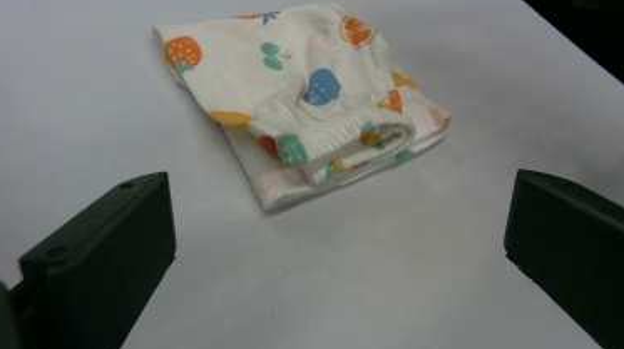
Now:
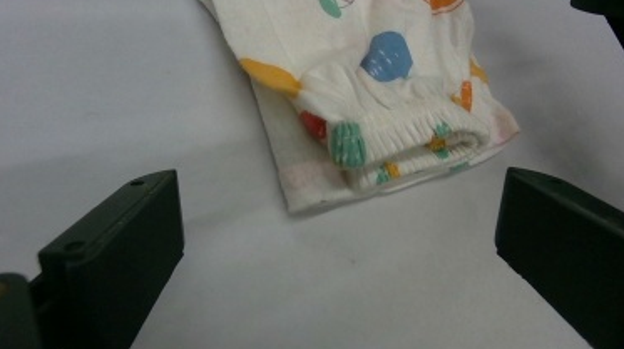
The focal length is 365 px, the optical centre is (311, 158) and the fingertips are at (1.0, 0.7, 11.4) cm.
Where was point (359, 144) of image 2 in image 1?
[298, 147]
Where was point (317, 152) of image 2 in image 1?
[276, 164]
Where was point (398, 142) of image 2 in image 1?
[334, 142]
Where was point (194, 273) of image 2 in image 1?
[187, 272]
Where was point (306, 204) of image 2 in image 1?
[274, 200]
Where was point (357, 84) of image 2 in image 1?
[296, 110]
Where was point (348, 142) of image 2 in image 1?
[290, 148]
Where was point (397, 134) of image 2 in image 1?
[332, 137]
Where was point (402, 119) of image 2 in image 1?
[335, 126]
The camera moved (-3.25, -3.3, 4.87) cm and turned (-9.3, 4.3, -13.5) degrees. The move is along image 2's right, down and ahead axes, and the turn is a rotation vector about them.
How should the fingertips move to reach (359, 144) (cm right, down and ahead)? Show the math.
Match in image 1: (298, 147)
Lens distortion: small
Without the rotation = (298, 147) rotated by (9.3, -4.3, 13.5) degrees = (280, 81)
Disparity in x = 280 - 359 = -79 px
Pixels from centre = 280 - 311 = -31 px
Depth = (focal length × move right - pixels from centre × move ahead) / disparity = (365 × (-3.25) - (-31) × 4.87) / (-79) = (-1186.25 - (-150.97)) / (-79) = -1035.28 / (-79) = 13.1 cm
Right of the camera = (x - centre x) × depth / focal length = (359 - 311) × 13.1 / 365 = 1.7 cm
Down from the camera = (y - centre y) × depth / focal length = (144 - 158) × 13.1 / 365 = -0.5 cm
From the fingertips = (right, down, depth) - fingertips = (1.7, -0.5, 13.1) - (1.0, 0.7, 11.4) = (0.7, -1.2, 1.7) cm
Would the fingertips close on that exact spot? no
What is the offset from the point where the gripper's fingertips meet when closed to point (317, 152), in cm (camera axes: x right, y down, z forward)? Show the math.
Match in image 1: (276, 164)
Lens distortion: small
Without the rotation = (276, 164) rotated by (9.3, -4.3, 13.5) degrees = (254, 93)
Disparity in x = 254 - 317 = -63 px
Pixels from centre = 254 - 311 = -57 px
Depth = (focal length × move right - pixels from centre × move ahead) / disparity = (365 × (-3.25) - (-57) × 4.87) / (-63) = (-1186.25 - (-277.59)) / (-63) = -908.66 / (-63) = 14.4 cm
Right of the camera = (x - centre x) × depth / focal length = (317 - 311) × 14.4 / 365 = 0.2 cm
Down from the camera = (y - centre y) × depth / focal length = (152 - 158) × 14.4 / 365 = -0.2 cm
From the fingertips = (right, down, depth) - fingertips = (0.2, -0.2, 14.4) - (1.0, 0.7, 11.4) = (-0.8, -0.9, 3.0) cm
Would the fingertips close on that exact spot? no
